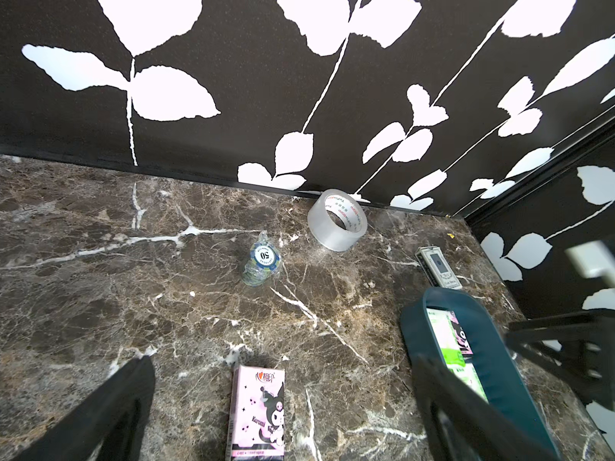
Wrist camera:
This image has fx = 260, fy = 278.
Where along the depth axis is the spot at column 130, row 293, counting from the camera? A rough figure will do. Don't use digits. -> Twenty-seven centimetres.
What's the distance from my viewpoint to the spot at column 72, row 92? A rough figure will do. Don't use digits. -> Twenty-eight centimetres.
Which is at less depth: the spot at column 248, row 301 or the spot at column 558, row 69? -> The spot at column 248, row 301.
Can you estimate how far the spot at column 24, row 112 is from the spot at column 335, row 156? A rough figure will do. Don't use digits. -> Forty-four centimetres.
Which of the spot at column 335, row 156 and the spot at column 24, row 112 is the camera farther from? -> The spot at column 335, row 156.
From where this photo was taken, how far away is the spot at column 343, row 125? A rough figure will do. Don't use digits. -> Forty-three centimetres.
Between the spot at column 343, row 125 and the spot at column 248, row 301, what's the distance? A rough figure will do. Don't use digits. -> Thirty centimetres.
